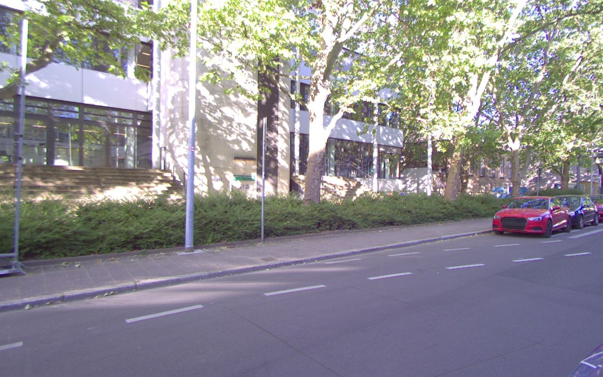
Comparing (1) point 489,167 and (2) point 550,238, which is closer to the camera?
(2) point 550,238

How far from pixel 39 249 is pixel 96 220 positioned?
1348mm

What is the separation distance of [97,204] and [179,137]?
8929 millimetres

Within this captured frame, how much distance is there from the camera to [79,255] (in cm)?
698

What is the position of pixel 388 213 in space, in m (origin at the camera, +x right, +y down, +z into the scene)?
(3.24, 0.87, 12.92)

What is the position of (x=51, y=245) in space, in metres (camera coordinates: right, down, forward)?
(-4.87, 1.07, 6.97)

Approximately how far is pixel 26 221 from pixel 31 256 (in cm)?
66

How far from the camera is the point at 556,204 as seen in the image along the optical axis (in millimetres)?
12371

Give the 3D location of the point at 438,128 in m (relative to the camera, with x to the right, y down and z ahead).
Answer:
(5.86, -2.47, 14.86)

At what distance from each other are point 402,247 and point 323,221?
2.60 m

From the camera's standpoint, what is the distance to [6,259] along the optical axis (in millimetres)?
5895

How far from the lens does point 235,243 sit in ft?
29.4

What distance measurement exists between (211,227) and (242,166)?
9.36 m

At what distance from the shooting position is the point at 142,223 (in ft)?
26.5

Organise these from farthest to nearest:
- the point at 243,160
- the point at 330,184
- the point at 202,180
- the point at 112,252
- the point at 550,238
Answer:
the point at 330,184, the point at 243,160, the point at 202,180, the point at 550,238, the point at 112,252

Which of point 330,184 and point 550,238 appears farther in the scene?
point 330,184

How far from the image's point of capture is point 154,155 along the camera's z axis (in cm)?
1638

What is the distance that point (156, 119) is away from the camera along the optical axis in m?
16.4

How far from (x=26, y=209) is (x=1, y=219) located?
1.50 feet

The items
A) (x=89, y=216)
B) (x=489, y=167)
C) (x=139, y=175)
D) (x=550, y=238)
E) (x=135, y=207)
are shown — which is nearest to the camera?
(x=89, y=216)

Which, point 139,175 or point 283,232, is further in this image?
point 139,175

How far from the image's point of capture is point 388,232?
38.3 feet

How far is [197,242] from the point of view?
27.7 feet
